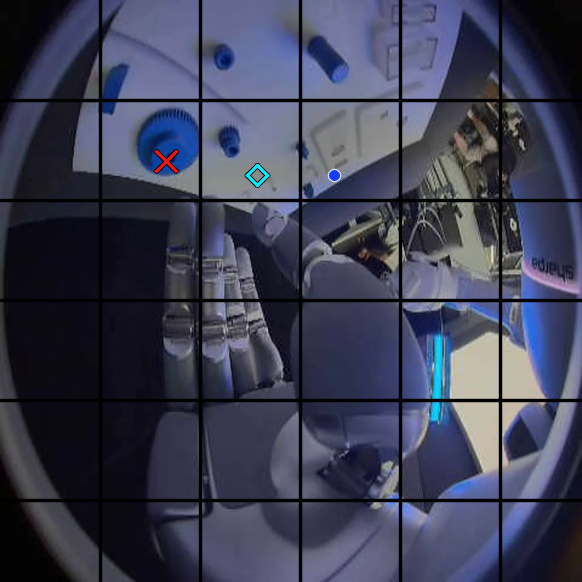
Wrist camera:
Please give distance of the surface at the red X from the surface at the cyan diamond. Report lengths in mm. ~138 millimetres.
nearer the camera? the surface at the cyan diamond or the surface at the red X The surface at the red X.
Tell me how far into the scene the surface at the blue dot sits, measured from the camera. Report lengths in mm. ~290 millimetres.
